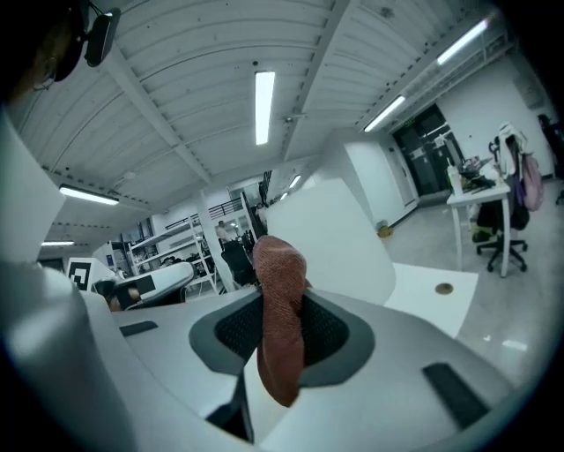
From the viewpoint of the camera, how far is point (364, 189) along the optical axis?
2729 millimetres

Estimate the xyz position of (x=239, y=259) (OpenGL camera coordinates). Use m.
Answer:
(-0.832, -0.711, -2.366)

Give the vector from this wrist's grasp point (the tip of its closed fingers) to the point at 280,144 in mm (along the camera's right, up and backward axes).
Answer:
(-66, 1879, -2769)

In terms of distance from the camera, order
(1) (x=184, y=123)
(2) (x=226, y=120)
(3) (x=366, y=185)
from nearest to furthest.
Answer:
1. (1) (x=184, y=123)
2. (2) (x=226, y=120)
3. (3) (x=366, y=185)

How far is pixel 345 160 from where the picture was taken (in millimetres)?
2906

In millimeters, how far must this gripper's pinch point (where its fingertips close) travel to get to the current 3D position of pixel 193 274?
126

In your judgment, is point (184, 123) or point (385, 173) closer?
point (184, 123)

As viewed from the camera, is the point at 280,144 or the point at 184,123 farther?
the point at 280,144

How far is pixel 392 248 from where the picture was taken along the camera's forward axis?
2004 mm

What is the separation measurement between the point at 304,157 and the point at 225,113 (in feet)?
8.433

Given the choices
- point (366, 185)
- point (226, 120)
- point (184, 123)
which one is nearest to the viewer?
point (184, 123)

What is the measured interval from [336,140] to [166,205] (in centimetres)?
466.0

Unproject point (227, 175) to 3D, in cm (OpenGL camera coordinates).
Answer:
(-143.2, 119.5, -315.7)

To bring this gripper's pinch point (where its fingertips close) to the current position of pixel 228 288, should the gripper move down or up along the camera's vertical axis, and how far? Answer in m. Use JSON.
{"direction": "down", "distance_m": 1.509}

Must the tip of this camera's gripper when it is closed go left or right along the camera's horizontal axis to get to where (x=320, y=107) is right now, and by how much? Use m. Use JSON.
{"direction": "right", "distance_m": 0.685}

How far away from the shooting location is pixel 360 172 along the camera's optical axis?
2.758 metres

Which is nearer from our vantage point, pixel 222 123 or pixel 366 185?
pixel 222 123

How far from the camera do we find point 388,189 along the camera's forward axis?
2.876m

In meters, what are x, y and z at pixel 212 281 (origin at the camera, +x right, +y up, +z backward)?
(-1.468, -1.226, -2.433)

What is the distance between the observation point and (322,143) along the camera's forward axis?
3332mm

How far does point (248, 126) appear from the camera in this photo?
199.5 centimetres

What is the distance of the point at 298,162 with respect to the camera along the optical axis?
3.758 meters

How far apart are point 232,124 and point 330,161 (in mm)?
2666

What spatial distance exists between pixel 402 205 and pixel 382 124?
2.300 m

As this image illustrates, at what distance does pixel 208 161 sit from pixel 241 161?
829mm

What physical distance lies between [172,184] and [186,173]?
54.2cm

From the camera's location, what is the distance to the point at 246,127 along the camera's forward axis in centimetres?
200.2
